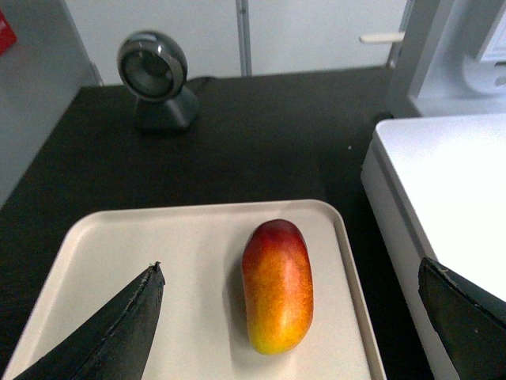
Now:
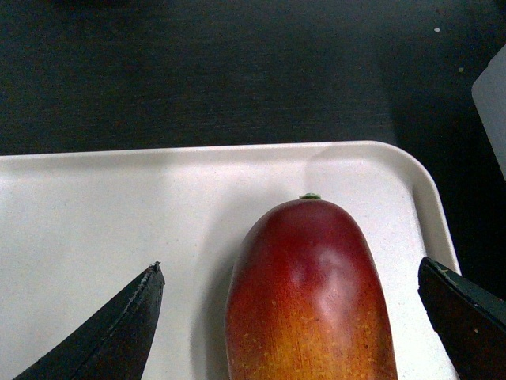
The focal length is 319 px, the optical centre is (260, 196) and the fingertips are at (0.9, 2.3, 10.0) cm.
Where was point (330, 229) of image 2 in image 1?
[286, 229]
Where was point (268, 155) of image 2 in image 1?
[259, 208]
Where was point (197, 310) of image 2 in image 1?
[224, 280]
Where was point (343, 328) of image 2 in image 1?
[292, 267]
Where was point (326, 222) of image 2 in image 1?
[285, 226]
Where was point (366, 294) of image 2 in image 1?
[302, 256]
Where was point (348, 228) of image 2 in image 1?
[295, 229]
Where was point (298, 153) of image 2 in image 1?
[274, 207]
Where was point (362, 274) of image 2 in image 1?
[300, 248]
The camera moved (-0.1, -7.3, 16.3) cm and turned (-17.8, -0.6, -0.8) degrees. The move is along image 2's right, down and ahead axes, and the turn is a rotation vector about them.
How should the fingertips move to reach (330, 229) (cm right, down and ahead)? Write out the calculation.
Same point in image 1: (286, 229)
Lens distortion: small
Corrected for the turn = (286, 229) rotated by (17.8, 0.6, 0.8) degrees = (290, 129)
Parallax in y = 129 - 229 = -100 px
Pixels from centre = 129 - 196 = -67 px
Depth = (focal length × move down - pixels from centre × move ahead) / parallax = (319 × (-7.3) - (-67) × 16.3) / (-100) = (-2328.7 - (-1092.1)) / (-100) = -1236.6 / (-100) = 12.4 cm
Right of the camera = (x - centre x) × depth / focal length = (330 - 260) × 12.4 / 319 = 2.7 cm
Down from the camera = (y - centre y) × depth / focal length = (229 - 196) × 12.4 / 319 = 1.3 cm
Offset = (right, down, depth) - fingertips = (2.7, 1.3, 12.4) - (0.9, 2.3, 10.0) = (1.8, -1.0, 2.4) cm
Between the fingers? no
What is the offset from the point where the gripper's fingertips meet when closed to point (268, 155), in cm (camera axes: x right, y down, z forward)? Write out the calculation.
Same point in image 1: (259, 208)
Lens distortion: small
Corrected for the turn = (259, 208) rotated by (17.8, 0.6, 0.8) degrees = (263, 107)
Parallax in y = 107 - 155 = -48 px
Pixels from centre = 107 - 196 = -89 px
Depth = (focal length × move down - pixels from centre × move ahead) / parallax = (319 × (-7.3) - (-89) × 16.3) / (-48) = (-2328.7 - (-1450.7)) / (-48) = -878 / (-48) = 18.3 cm
Right of the camera = (x - centre x) × depth / focal length = (268 - 260) × 18.3 / 319 = 0.5 cm
Down from the camera = (y - centre y) × depth / focal length = (155 - 196) × 18.3 / 319 = -2.4 cm
Offset = (right, down, depth) - fingertips = (0.5, -2.4, 18.3) - (0.9, 2.3, 10.0) = (-0.4, -4.7, 8.3) cm
Between the fingers? no
